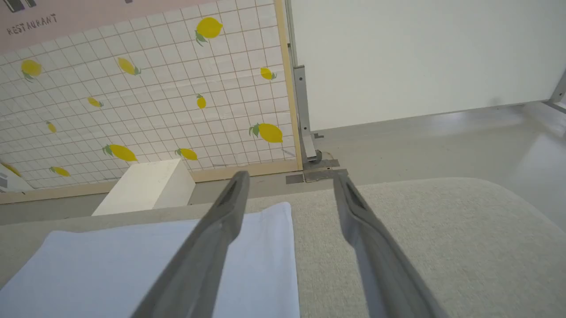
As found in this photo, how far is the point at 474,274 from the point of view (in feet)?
0.700

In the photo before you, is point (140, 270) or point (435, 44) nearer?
point (140, 270)

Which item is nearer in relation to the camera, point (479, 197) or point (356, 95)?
point (479, 197)

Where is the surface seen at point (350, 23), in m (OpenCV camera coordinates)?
(0.238, -0.471, 0.752)

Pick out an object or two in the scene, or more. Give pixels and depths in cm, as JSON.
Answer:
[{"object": "tiled lemon-patterned panel", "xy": [146, 96], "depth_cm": 71.4}]

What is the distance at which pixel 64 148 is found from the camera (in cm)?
83.4

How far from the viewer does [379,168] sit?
2.830 feet

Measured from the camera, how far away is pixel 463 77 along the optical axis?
0.870 meters

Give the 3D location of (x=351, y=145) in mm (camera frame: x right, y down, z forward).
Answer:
(315, -59, 1002)

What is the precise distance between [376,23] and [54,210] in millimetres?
1584

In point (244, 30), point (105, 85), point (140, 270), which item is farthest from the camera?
point (105, 85)

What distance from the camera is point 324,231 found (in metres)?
0.279

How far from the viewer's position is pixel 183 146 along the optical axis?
0.838 m

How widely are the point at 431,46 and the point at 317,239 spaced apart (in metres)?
0.900

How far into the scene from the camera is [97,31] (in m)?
0.590

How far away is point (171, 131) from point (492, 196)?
877 millimetres

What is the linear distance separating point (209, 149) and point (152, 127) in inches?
8.45

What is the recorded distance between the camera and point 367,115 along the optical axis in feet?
3.192
